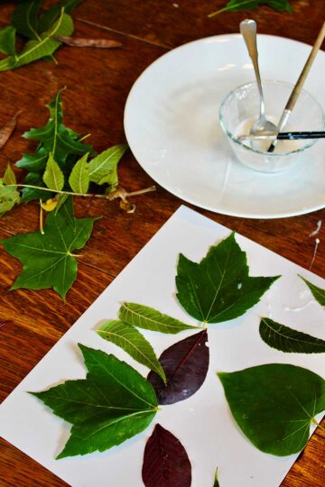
gripper aperture needed for the dark red leaf @ 181,369?
Answer:
~1.7in
Give me a length estimate for the leaf stem @ 83,195.
Answer:
~5.8in
Next: the dark red leaf @ 181,369 or the metal spoon, which is closer to the camera?
Answer:
The dark red leaf
